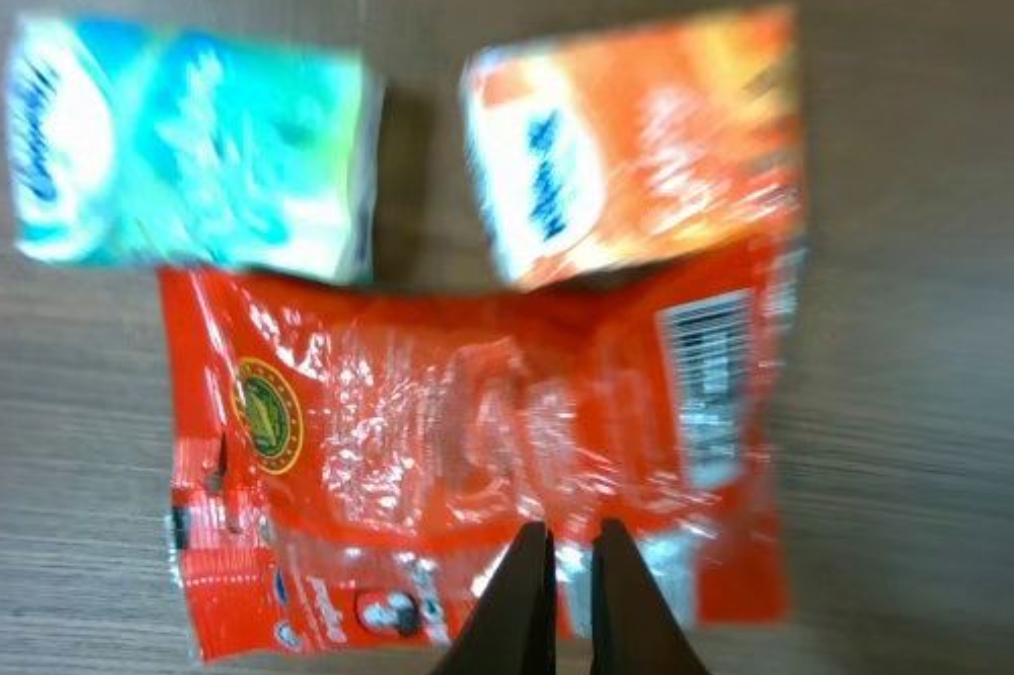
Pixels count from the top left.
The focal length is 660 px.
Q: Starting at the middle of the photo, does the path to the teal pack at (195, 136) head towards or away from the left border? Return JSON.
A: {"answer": "towards"}
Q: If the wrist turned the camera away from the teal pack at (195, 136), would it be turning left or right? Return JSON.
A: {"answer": "right"}
